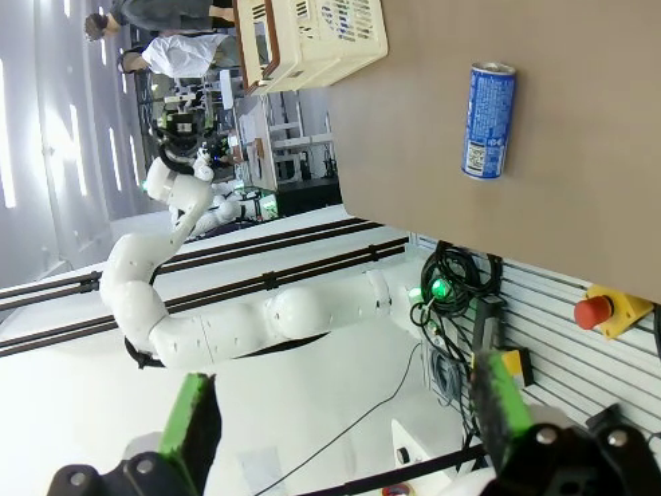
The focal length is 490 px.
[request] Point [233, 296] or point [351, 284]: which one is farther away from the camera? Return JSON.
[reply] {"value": "point [233, 296]"}
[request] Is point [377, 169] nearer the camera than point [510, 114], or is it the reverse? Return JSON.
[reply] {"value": "point [510, 114]"}
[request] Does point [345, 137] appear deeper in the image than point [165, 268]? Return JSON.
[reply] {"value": false}
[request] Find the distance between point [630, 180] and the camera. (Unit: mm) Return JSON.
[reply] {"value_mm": 385}
